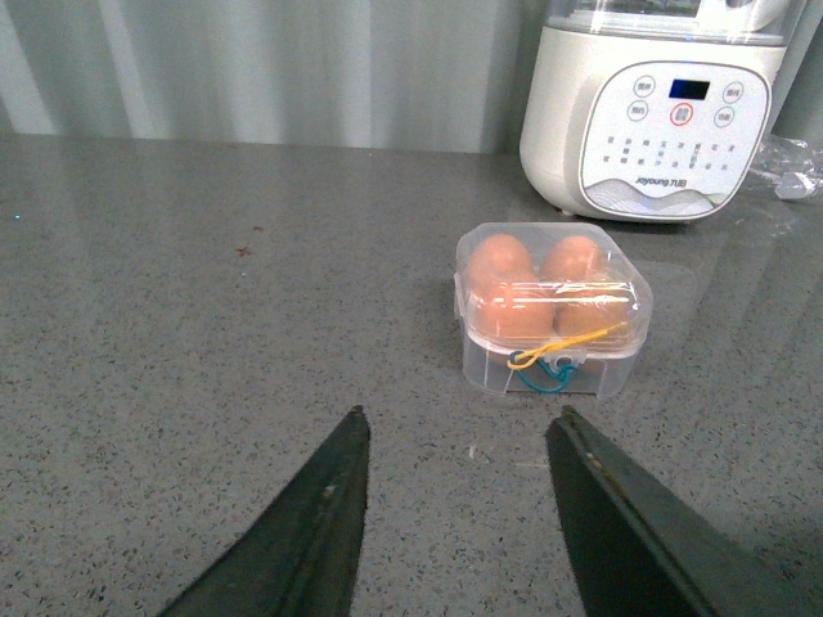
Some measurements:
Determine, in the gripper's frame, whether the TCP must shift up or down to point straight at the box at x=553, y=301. Down.
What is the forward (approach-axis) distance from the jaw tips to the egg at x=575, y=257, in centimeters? 20.1 cm.
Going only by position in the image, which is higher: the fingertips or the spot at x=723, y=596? The fingertips.
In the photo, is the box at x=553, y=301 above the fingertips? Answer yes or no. Yes.
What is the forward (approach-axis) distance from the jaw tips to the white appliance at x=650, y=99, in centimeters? 37.5 cm.
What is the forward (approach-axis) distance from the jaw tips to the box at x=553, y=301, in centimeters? 15.5 cm.
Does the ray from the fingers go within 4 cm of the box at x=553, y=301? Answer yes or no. No.
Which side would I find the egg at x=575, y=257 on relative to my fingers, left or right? Right.
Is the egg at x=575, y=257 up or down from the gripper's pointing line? Down.
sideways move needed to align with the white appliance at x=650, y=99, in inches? Right by 7.4 in.
